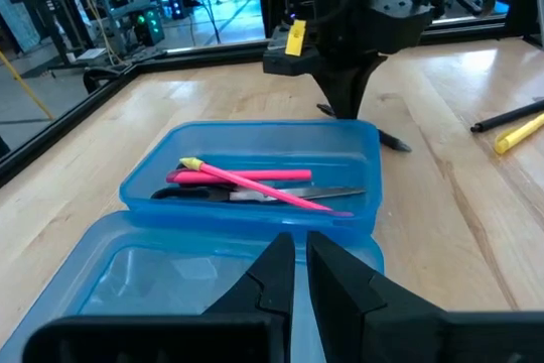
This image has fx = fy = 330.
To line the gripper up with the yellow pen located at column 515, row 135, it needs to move 0.232 m to the right.
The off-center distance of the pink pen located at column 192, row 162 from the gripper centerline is 0.081 m to the left.
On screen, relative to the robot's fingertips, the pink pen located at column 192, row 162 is higher.
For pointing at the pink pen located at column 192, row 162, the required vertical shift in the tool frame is down.
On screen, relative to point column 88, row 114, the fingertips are lower.
